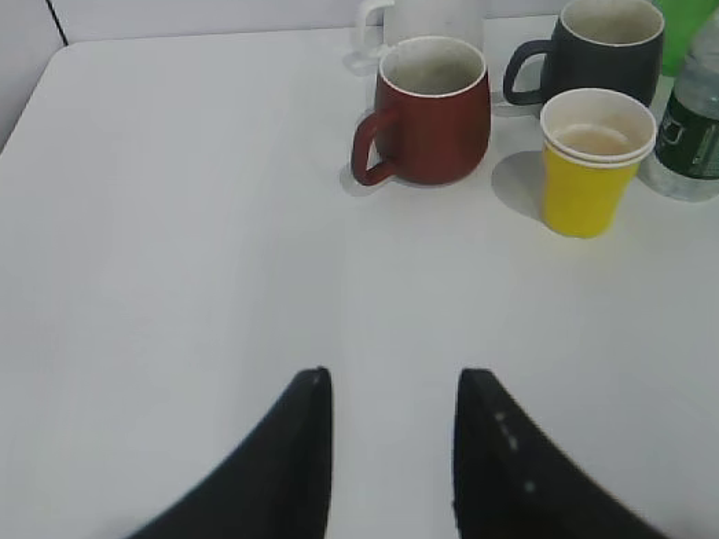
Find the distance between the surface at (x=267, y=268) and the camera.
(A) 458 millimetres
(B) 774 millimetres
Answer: (A) 458 millimetres
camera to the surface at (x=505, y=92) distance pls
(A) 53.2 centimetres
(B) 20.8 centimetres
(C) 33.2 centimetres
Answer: (A) 53.2 centimetres
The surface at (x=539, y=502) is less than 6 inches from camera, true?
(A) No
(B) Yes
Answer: (B) Yes
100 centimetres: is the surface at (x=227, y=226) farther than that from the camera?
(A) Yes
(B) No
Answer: (B) No
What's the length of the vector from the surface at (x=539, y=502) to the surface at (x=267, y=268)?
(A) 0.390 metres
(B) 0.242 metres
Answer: (A) 0.390 metres
